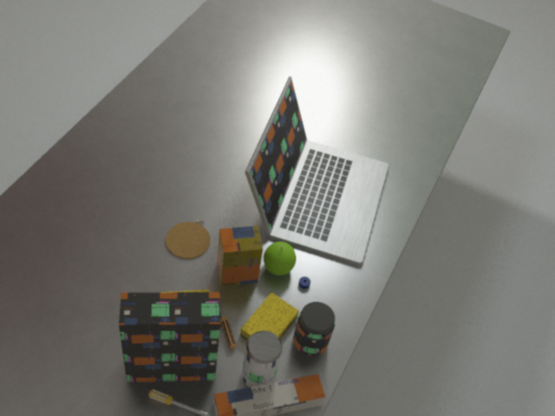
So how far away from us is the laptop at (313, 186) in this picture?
Close to 1.64m.
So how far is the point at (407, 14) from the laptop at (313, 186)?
They're about 0.81m apart.
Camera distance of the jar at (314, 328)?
Roughly 1.31m from the viewpoint.
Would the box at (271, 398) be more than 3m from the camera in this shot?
No.
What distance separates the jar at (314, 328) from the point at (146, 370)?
roughly 0.32m
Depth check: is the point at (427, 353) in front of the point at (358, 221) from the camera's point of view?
No.
